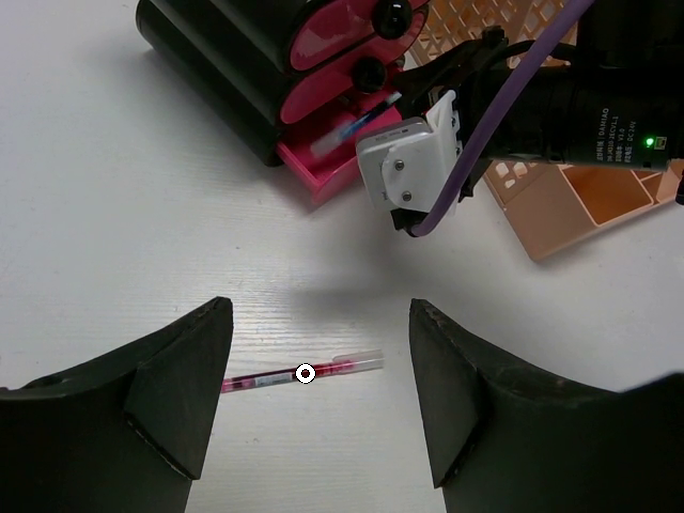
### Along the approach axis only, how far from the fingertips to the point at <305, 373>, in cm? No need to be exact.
About 7 centimetres, forward only.

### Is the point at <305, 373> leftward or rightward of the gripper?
Left, no doubt.

